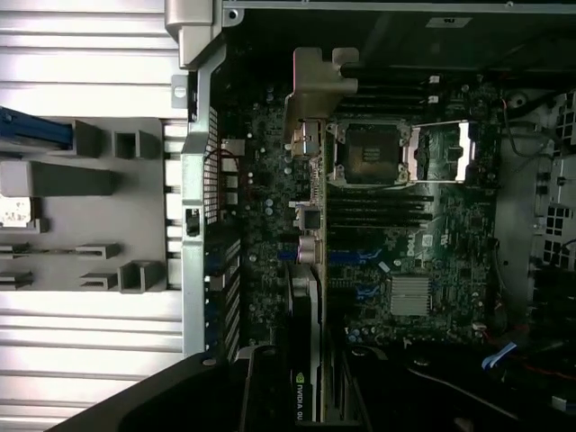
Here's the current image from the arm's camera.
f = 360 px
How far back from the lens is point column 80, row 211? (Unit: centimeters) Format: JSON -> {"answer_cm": 42.6}
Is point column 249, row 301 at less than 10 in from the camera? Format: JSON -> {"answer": false}
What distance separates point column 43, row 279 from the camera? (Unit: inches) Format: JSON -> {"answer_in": 17.1}
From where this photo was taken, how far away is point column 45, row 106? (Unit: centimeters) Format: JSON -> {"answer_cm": 42.1}
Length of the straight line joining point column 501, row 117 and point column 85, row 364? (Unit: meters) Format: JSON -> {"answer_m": 0.581}
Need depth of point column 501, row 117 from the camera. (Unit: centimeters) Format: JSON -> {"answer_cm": 38.9}
